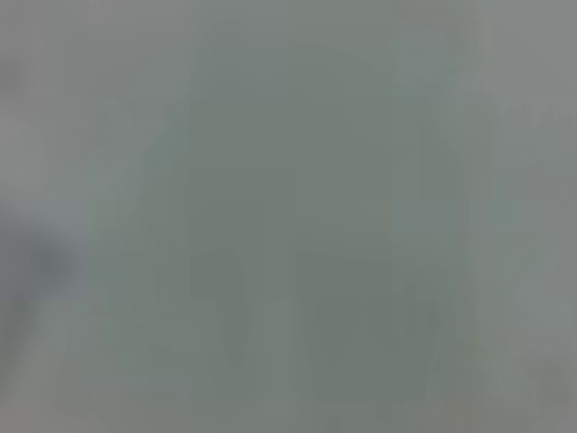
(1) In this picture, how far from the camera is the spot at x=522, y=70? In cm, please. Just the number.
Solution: 38.6
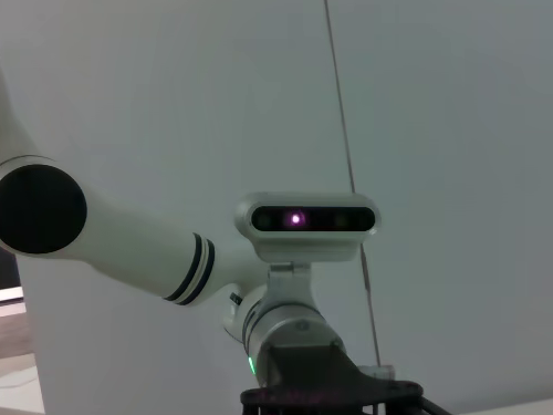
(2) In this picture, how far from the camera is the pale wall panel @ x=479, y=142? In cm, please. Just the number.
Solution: 72.2
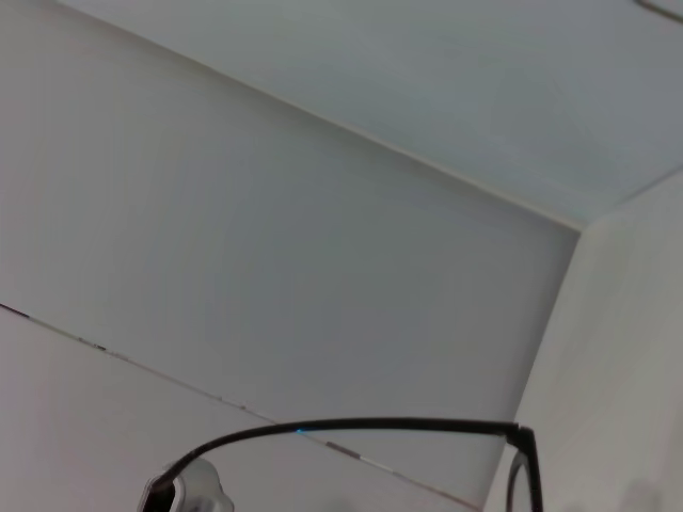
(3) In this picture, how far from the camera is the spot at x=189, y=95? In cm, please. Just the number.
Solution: 79.9
